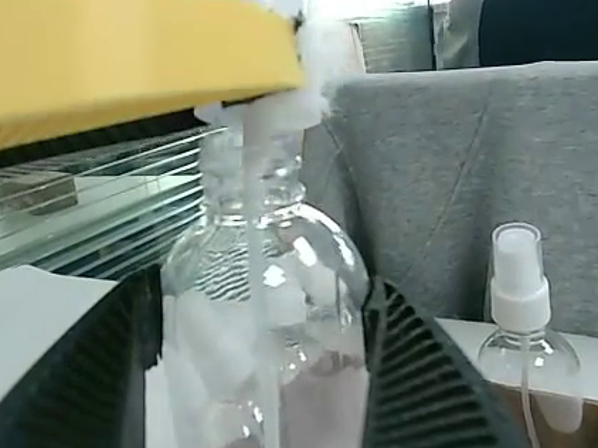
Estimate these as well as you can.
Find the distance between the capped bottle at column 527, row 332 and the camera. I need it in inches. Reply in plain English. Relative to the camera, the capped bottle at column 527, row 332 sits at a depth of 11.3 in.
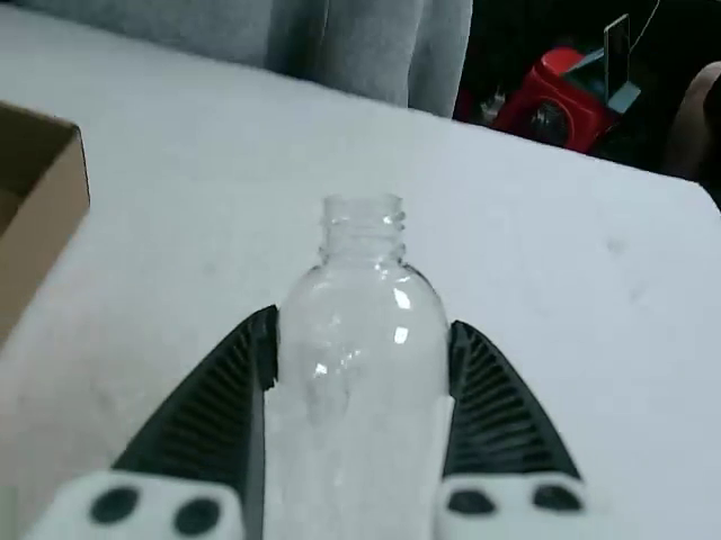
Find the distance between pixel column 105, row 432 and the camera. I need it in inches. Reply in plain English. Relative to the camera, pixel column 105, row 432 sits at a depth of 8.7 in.
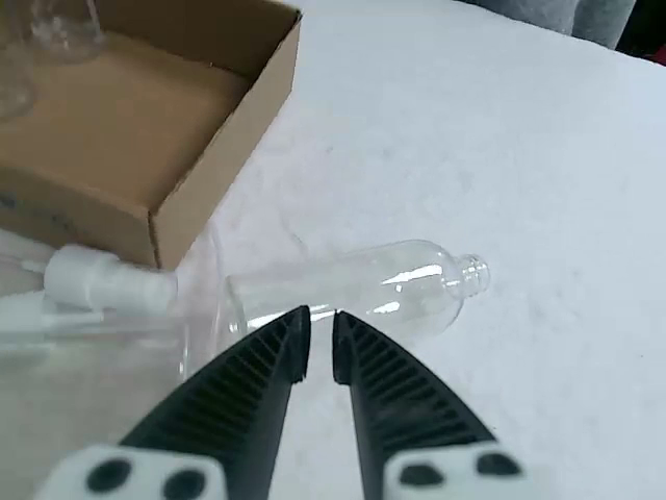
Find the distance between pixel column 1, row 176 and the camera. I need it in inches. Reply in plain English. Relative to the camera, pixel column 1, row 176 sits at a depth of 6.5 in.
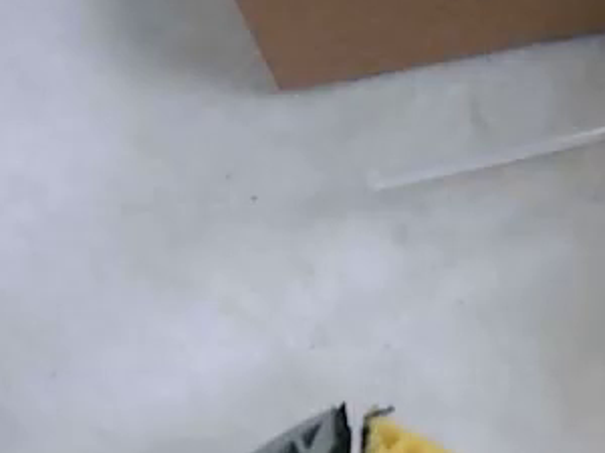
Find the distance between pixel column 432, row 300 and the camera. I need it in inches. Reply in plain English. Relative to the camera, pixel column 432, row 300 sits at a depth of 8.2 in.
